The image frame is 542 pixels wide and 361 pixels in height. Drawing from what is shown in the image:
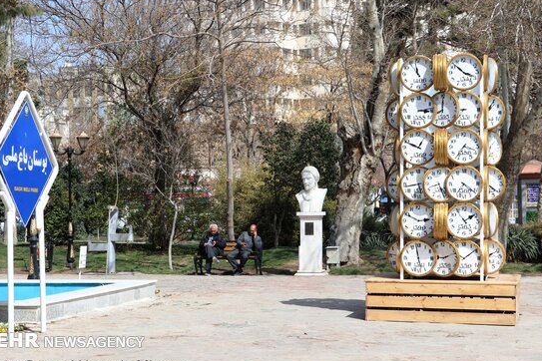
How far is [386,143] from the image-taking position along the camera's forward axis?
3179cm

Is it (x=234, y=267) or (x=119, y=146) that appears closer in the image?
(x=234, y=267)

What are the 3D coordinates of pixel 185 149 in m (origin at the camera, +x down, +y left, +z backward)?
(-1.09, 2.98, -31.02)

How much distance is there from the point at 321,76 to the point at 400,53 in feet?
68.5

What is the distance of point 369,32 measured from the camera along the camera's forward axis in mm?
24974

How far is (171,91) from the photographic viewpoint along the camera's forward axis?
1184 inches

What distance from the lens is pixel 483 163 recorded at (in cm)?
1331

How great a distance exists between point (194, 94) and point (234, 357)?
22153mm

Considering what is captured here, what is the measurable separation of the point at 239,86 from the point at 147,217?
18.6ft

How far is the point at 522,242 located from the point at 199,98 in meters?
12.5

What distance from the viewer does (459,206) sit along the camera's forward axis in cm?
1319

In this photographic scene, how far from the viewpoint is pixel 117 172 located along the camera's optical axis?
28.4 metres

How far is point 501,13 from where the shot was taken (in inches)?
726

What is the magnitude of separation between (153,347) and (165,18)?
19.7 metres

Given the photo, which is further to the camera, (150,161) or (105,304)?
(150,161)

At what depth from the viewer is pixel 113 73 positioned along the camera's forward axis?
98.7ft

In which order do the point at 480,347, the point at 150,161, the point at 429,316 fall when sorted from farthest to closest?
the point at 150,161
the point at 429,316
the point at 480,347

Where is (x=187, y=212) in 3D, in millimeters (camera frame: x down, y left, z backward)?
(1127, 2912, -31078)

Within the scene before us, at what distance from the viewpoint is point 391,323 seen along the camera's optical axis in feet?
43.0

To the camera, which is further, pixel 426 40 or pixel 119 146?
pixel 119 146

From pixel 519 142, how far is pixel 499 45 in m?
2.50

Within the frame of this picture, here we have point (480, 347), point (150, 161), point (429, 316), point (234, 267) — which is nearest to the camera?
point (480, 347)

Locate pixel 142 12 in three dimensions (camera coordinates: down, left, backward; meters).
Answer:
(-5.51, 4.22, -29.30)
